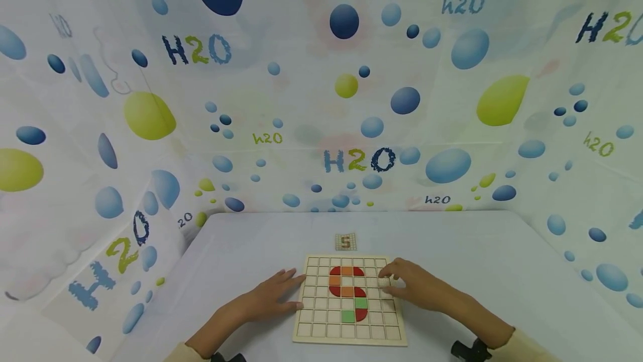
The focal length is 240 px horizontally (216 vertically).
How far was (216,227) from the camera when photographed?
751 millimetres

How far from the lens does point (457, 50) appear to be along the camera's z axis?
502 millimetres

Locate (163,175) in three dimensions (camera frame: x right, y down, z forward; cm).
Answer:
(-44.0, -1.4, 64.0)

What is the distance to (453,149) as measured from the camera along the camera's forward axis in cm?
65.7

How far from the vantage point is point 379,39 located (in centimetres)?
49.1

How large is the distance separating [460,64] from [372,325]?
2.084 ft

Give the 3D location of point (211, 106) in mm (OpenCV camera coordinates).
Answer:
(-283, -197, 581)

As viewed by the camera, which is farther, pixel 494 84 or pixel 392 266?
pixel 494 84

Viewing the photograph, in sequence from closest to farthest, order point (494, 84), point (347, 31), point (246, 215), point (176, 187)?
1. point (347, 31)
2. point (494, 84)
3. point (176, 187)
4. point (246, 215)

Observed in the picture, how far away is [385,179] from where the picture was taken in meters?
0.723

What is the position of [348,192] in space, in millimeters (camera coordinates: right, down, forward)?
(62, 44, 751)

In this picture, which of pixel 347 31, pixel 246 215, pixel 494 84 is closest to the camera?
pixel 347 31

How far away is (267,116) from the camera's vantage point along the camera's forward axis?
1.975ft

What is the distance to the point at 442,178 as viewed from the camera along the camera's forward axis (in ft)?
2.345

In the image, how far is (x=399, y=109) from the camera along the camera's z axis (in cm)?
58.1

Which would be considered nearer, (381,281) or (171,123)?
(381,281)

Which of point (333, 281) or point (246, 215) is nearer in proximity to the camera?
point (333, 281)

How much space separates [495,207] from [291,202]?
2.221ft

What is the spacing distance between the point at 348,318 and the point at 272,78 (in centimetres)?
59.5

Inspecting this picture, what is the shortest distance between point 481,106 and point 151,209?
82.1 cm

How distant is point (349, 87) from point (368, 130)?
127 millimetres

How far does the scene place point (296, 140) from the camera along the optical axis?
2.112ft

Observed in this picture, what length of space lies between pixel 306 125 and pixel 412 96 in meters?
0.265
